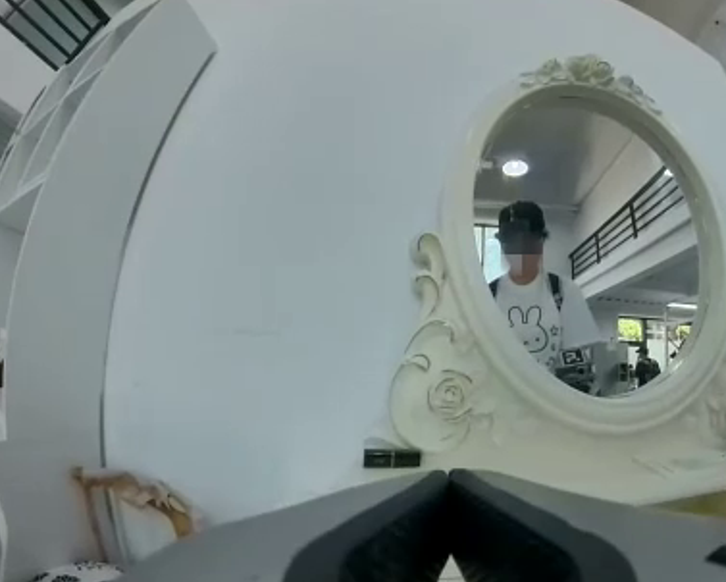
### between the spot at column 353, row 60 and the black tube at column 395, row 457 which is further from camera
spot at column 353, row 60

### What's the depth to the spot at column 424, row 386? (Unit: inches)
14.2

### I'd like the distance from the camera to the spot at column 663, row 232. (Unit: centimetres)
34.7

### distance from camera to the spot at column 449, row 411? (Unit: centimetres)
34.0

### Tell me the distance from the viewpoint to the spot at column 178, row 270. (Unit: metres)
0.595

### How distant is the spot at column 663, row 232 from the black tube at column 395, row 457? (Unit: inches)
23.5

